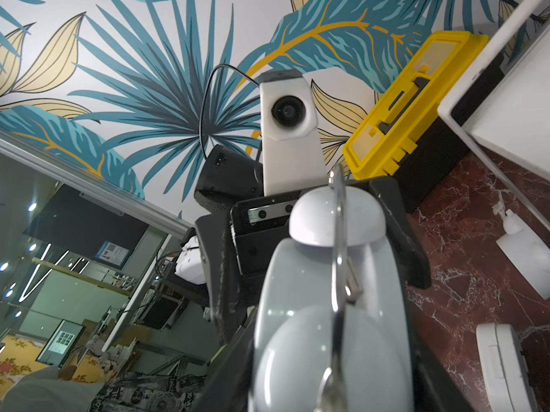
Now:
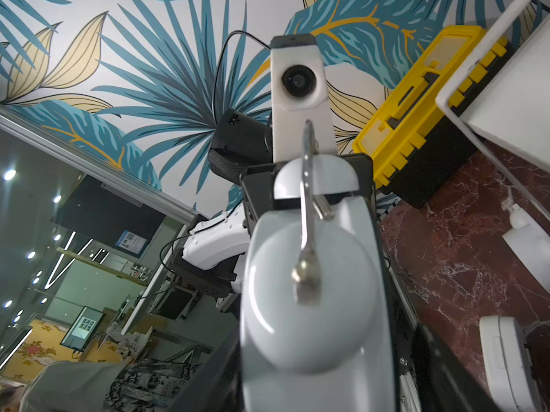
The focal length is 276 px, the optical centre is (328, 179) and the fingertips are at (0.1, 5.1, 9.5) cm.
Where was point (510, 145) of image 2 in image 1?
[520, 158]
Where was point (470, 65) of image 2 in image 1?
[474, 74]
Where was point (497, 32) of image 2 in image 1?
[501, 42]
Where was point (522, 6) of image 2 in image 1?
[528, 13]
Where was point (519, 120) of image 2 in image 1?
[526, 131]
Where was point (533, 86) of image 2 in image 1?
[539, 96]
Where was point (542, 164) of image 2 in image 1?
[549, 176]
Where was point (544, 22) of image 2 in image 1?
[546, 31]
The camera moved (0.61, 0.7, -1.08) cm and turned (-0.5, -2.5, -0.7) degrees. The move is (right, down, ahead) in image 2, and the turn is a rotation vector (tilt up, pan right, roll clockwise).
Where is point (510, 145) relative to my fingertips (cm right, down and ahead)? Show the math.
Match in image 1: (520, 158)
Lens distortion: small
With the camera's turn undone = (520, 158) rotated by (0.5, 2.5, 0.7) degrees = (539, 157)
Parallax in x = 539 - 510 = 29 px
Pixels from centre = 539 - 328 = 211 px
Depth = (focal length · move right - pixels from centre · move ahead) / parallax = (276 · 0.61 - 211 · (-1.08)) / 29 = (168.36 - (-227.88)) / 29 = 396.24 / 29 = 13.7 cm
Right of the camera = (x - centre x) · depth / focal length = (510 - 328) · 13.7 / 276 = 9.0 cm
Down from the camera = (y - centre y) · depth / focal length = (145 - 179) · 13.7 / 276 = -1.7 cm
From the fingertips = (right, down, depth) - fingertips = (9.0, -1.7, 13.7) - (0.1, 5.1, 9.5) = (8.9, -6.8, 4.2) cm
Between the fingers? no
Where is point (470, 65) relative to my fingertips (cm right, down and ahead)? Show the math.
Match in image 1: (474, 74)
Lens distortion: small
With the camera's turn undone = (474, 74) rotated by (0.5, 2.5, 0.7) degrees = (492, 71)
Parallax in x = 492 - 470 = 22 px
Pixels from centre = 492 - 328 = 164 px
Depth = (focal length · move right - pixels from centre · move ahead) / parallax = (276 · 0.61 - 164 · (-1.08)) / 22 = (168.36 - (-177.12)) / 22 = 345.48 / 22 = 15.7 cm
Right of the camera ≈ 8.1 cm
Down from the camera ≈ -6.1 cm
From the fingertips = (right, down, depth) - fingertips = (8.1, -6.1, 15.7) - (0.1, 5.1, 9.5) = (8.0, -11.2, 6.2) cm
Between the fingers? no
